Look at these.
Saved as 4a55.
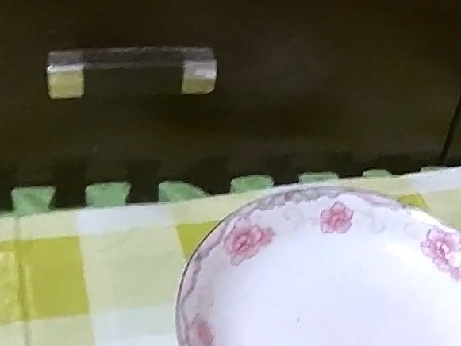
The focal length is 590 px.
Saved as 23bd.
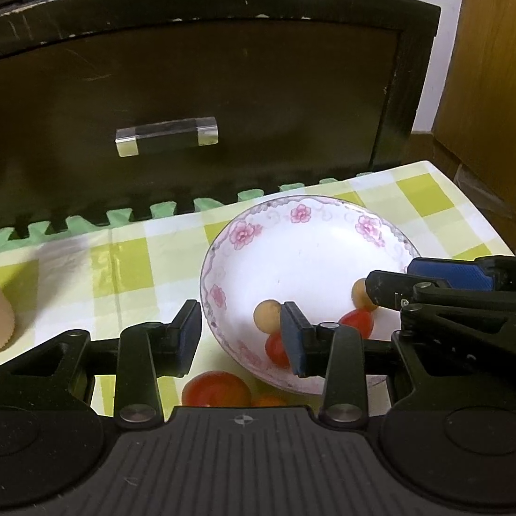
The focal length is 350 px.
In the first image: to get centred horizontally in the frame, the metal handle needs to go right.
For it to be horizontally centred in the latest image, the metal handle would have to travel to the right.
